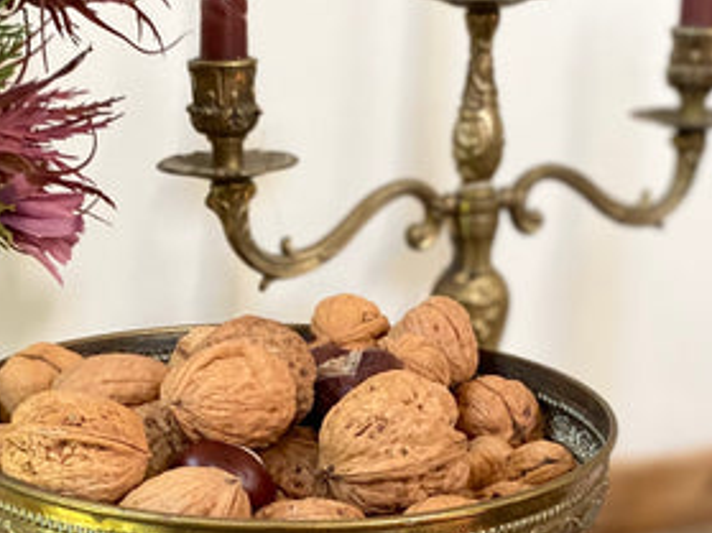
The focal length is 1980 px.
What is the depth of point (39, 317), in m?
0.851
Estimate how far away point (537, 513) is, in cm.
55.8
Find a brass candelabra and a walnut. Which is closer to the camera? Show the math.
Brass candelabra: at (468, 138), depth ≈ 81.6 cm
Walnut: at (77, 447), depth ≈ 56.5 cm
Comparison: 56.5 < 81.6
Answer: walnut
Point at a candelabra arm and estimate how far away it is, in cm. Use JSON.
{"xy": [246, 167], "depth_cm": 75.3}
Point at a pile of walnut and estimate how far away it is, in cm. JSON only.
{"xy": [274, 422], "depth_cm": 59.2}
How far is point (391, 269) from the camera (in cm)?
93.3
